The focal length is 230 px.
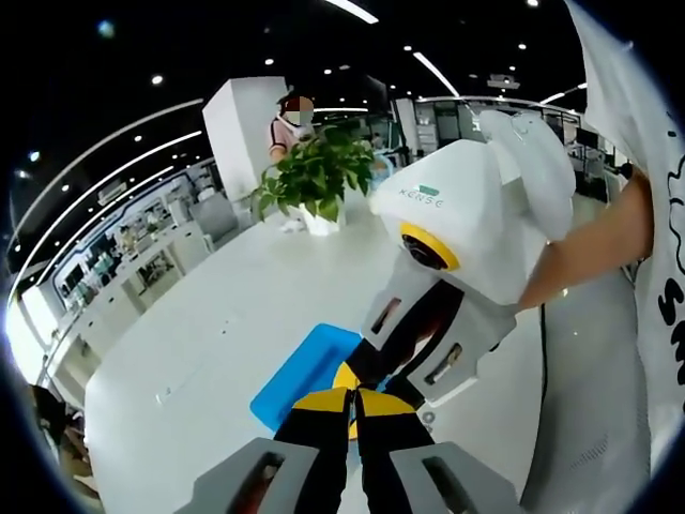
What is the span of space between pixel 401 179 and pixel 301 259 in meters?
0.58

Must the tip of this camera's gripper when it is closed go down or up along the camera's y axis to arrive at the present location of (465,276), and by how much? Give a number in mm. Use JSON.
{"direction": "up", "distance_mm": 58}

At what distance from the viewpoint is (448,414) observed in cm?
22.2

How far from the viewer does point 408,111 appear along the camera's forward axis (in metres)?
4.39

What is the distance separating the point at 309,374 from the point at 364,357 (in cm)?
20.3

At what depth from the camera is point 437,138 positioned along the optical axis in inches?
179.17

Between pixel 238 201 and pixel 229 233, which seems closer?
pixel 229 233

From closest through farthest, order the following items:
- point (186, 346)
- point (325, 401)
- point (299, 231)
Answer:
point (325, 401) < point (186, 346) < point (299, 231)

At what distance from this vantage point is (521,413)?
0.18 metres

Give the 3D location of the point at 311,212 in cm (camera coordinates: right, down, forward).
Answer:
(-11.9, -18.3, 62.5)

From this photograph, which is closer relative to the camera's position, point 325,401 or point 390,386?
point 325,401

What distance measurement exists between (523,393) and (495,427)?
64mm

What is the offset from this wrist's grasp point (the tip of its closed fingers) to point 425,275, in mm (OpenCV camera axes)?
(40, -59, 17)

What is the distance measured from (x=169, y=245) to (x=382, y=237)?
257.1cm

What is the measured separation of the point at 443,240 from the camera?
7.3 cm

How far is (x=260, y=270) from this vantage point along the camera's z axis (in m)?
0.64

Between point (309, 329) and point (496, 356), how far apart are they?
1.052 ft

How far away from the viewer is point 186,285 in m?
0.71

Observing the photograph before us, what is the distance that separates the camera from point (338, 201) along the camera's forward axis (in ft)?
2.09

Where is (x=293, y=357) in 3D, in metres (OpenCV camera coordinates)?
(-0.083, 0.113, 0.292)

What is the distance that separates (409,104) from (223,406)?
20.269 feet

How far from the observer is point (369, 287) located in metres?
0.47

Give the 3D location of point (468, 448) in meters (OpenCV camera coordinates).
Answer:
(0.132, 0.198, 0.178)

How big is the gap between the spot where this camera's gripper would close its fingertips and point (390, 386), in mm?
25

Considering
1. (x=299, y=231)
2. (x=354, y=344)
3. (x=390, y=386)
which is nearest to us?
(x=390, y=386)

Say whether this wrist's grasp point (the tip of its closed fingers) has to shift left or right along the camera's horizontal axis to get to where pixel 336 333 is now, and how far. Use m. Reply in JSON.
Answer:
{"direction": "left", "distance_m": 0.028}

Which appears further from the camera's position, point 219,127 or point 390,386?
point 219,127
